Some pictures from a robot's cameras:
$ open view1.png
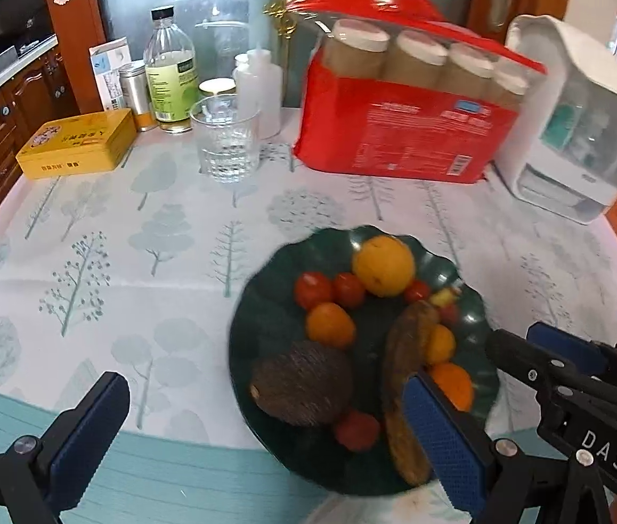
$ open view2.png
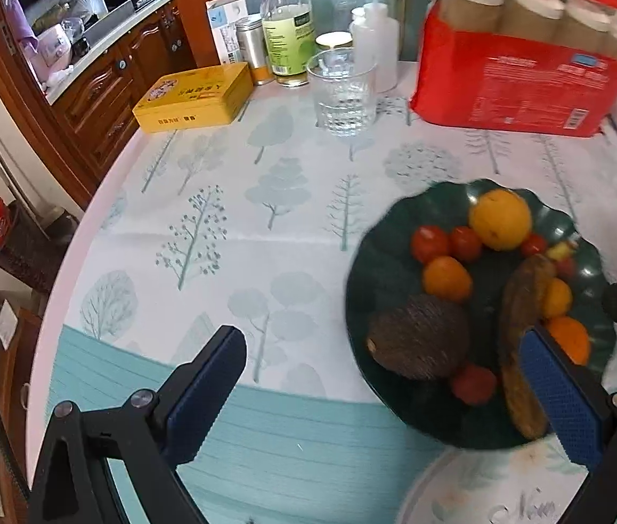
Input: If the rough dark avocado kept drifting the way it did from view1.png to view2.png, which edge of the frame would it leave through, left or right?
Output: right
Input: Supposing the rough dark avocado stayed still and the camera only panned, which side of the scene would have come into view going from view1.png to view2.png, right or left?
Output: left
